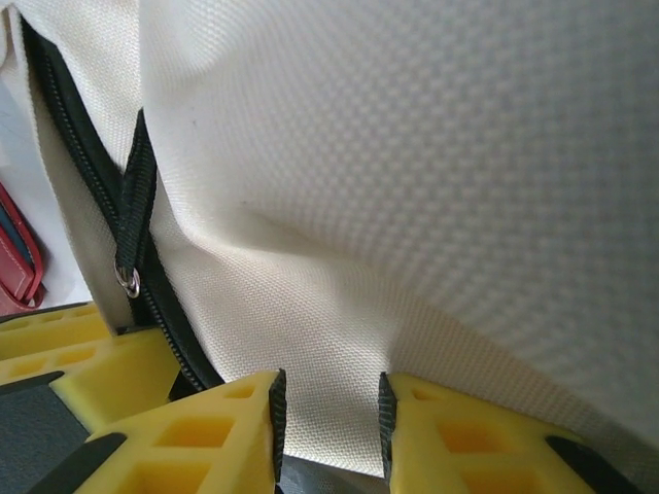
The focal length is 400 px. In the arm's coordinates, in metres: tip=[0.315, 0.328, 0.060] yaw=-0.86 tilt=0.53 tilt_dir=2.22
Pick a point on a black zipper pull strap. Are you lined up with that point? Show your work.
Black zipper pull strap: at (138, 185)
Going straight down, the gripper lands at: (340, 382)
Gap right in the image ≈ -0.071 m
Gap up in the image ≈ 0.037 m
Image right, in the arm's axes = (cos(yaw), sin(yaw)) = (cos(-0.86), sin(-0.86)) = (0.652, -0.758)
Image up, in the arm's axes = (-sin(yaw), cos(yaw)) = (0.758, 0.652)
Move = gap right × image right + gap up × image up = -0.071 × (0.652, -0.758) + 0.037 × (0.758, 0.652) = (-0.018, 0.078) m
Target = tip + move = (0.315, 0.328) + (-0.018, 0.078) = (0.297, 0.406) m
Length of the move = √((-0.018)² + 0.078²) = 0.080 m
Lined up (within 0.02 m)? 0.080 ≥ 0.02, so no
